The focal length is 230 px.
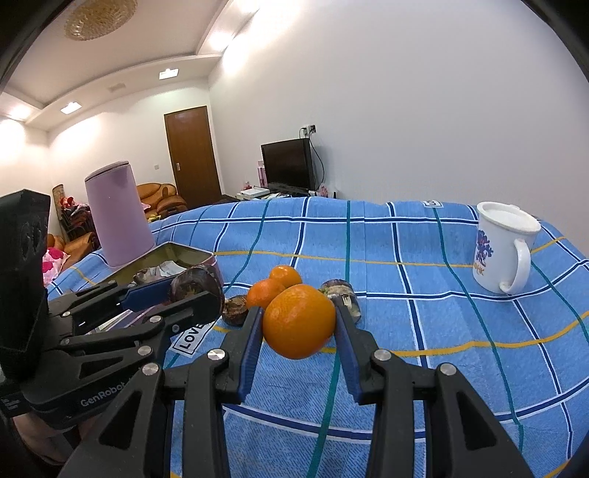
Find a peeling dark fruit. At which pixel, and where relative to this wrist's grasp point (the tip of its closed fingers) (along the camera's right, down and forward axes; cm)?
(340, 290), offset (4.0, -0.2, 8.2)

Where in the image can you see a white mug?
(504,246)

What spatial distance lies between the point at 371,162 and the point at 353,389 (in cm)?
152.3

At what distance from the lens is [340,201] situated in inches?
15.31

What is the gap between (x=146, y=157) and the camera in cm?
321.2

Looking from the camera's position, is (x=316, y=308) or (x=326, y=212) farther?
(x=326, y=212)

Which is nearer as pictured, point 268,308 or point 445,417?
point 445,417

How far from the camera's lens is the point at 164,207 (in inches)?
116.91

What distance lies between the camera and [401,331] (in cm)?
19.1

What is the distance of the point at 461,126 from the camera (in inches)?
30.50

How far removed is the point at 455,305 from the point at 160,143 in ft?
15.16

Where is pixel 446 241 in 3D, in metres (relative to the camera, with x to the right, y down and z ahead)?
(0.231, -0.019, 0.296)

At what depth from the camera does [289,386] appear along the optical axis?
0.16 metres

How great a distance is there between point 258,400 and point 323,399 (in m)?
0.05

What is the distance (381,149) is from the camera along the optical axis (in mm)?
1257

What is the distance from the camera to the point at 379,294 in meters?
0.25

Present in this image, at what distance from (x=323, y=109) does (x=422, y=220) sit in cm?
158.8

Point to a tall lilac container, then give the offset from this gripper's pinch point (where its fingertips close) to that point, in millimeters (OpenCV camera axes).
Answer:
(117,217), offset (-374, -112, 228)

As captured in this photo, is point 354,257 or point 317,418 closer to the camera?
point 317,418

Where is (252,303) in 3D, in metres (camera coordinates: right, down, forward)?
(-0.044, 0.049, 0.214)
